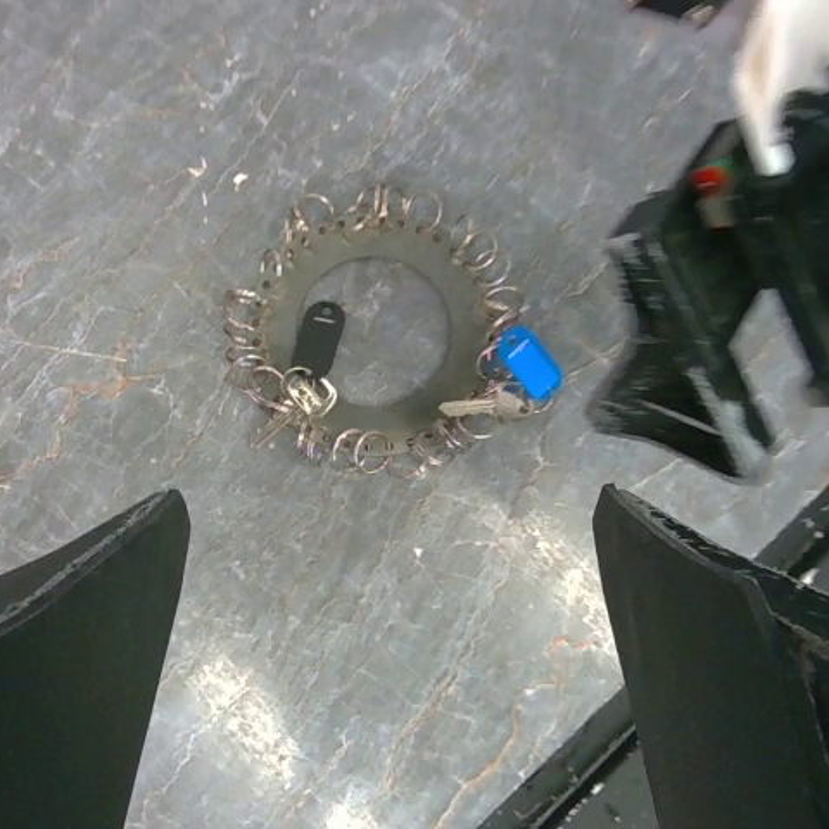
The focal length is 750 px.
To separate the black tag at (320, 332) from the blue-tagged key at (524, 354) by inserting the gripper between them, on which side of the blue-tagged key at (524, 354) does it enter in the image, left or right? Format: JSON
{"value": "left"}
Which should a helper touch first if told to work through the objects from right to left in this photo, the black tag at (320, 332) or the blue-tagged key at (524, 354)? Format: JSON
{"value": "the blue-tagged key"}
